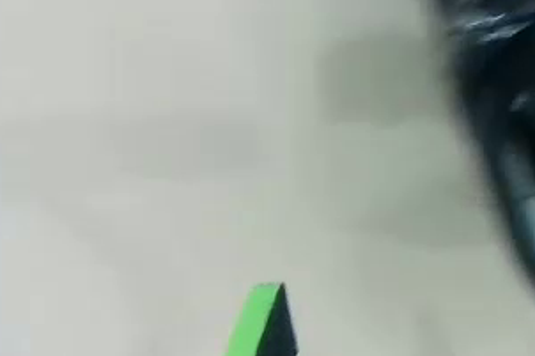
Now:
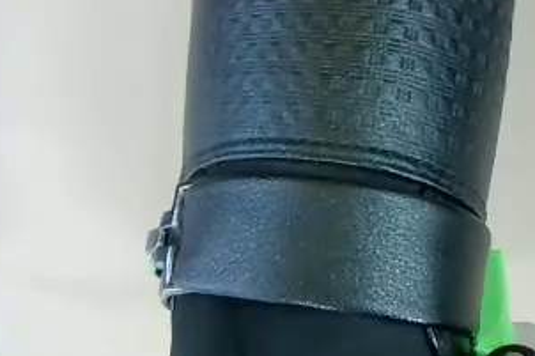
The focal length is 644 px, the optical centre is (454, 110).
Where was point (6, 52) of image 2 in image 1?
out of view
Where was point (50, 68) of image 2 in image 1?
out of view
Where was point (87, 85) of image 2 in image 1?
out of view
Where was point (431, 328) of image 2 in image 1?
on the gripper
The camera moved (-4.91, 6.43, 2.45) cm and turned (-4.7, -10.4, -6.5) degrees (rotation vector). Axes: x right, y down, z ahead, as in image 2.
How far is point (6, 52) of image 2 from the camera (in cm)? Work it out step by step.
In image 1: out of view, so can't triangulate
Depth ≈ 30.5 cm
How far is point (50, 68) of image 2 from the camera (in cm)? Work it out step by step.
In image 1: out of view, so can't triangulate
Depth ≈ 30.5 cm
